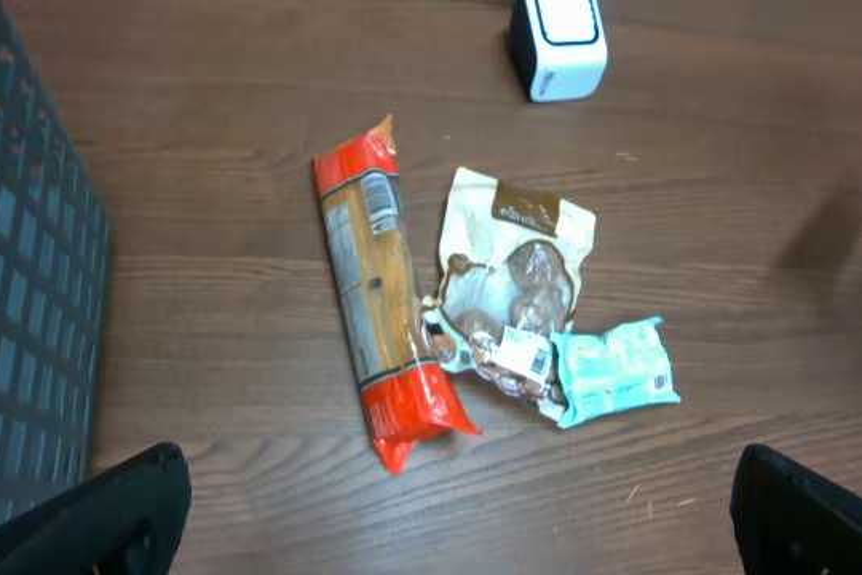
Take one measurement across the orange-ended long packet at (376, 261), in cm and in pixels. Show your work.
Actual span ≈ 26.9 cm
Opposite edges: (344, 143), (425, 438)
Span in the image = √((425 - 344)² + (438 - 143)²) = 306 px
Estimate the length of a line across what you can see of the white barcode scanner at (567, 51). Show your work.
Actual span ≈ 11.4 cm
Opposite edges: (510, 51), (607, 51)
Span in the image = 607 - 510 = 97 px
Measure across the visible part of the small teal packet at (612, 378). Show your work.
Actual span ≈ 6.7 cm
Opposite edges: (603, 336), (619, 411)
Span in the image = √((619 - 603)² + (411 - 336)²) = 77 px
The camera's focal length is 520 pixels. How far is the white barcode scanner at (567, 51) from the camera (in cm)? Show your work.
Distance = focal length × actual span / span in the image = 520 × 11.4 / 97 = 61.1 cm
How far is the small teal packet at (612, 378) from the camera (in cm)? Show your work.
Distance = focal length × actual span / span in the image = 520 × 6.7 / 77 = 45.2 cm
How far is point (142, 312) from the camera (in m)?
0.426
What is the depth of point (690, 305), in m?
0.533
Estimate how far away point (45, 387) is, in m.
0.287
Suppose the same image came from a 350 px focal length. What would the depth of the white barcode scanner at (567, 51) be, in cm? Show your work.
Distance = focal length × actual span / span in the image = 350 × 11.4 / 97 = 41.1 cm
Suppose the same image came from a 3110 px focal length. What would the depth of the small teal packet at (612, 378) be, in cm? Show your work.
Distance = focal length × actual span / span in the image = 3110 × 6.7 / 77 = 270.6 cm
